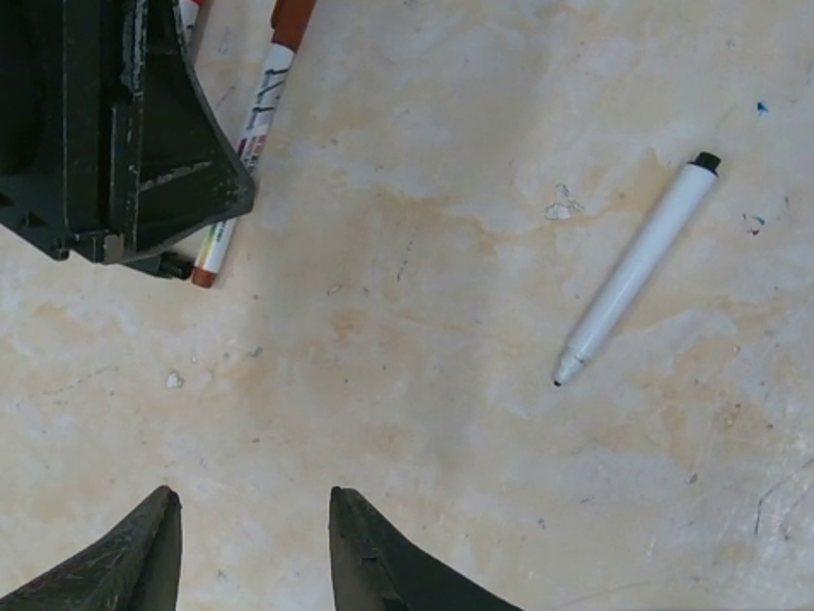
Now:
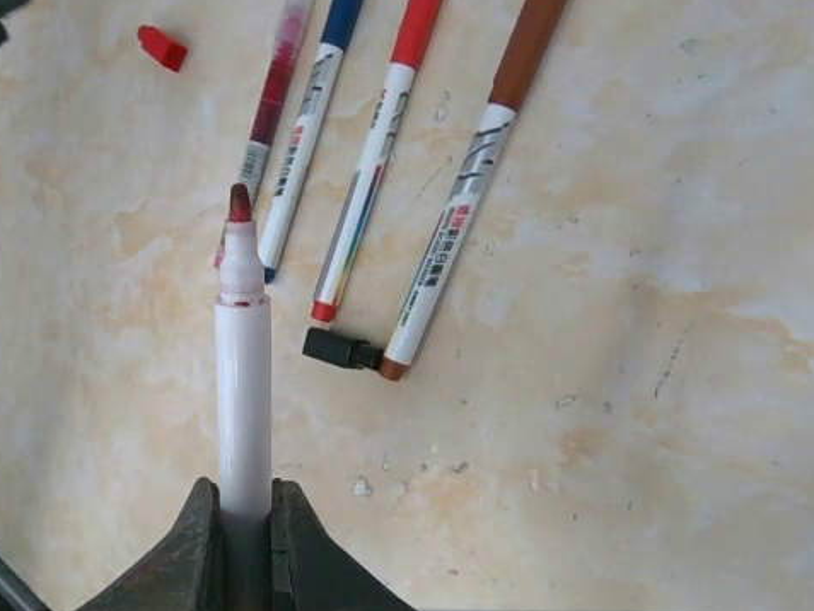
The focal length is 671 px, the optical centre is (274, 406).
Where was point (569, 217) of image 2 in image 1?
[330, 139]
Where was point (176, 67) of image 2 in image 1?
out of view
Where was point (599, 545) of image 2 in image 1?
[365, 399]
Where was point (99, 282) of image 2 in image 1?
out of view
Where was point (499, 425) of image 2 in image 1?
[285, 314]
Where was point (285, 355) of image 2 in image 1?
[96, 269]
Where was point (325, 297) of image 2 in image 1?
hidden
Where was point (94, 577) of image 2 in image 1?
out of view
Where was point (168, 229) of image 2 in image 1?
out of view
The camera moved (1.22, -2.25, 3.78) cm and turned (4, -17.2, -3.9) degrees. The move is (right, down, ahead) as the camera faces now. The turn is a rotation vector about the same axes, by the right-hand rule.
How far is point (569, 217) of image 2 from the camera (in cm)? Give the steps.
Same point in image 1: (330, 139)
Lens distortion: small
With the camera's turn undone = (330, 139) rotated by (-4, 17.2, 3.9) degrees = (558, 186)
Disparity in y = 186 - 217 = -31 px
Pixels from centre = 186 - 406 = -220 px
Depth = (focal length * move down - pixels from centre * move ahead) / disparity = (671 * (-2.25) - (-220) * 3.78) / (-31) = (-1509.75 - (-831.6)) / (-31) = -678.15 / (-31) = 21.9 cm
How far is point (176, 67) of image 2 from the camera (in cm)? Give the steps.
Same point in image 1: out of view, so can't triangulate
Depth by eye ≈ 34.4 cm
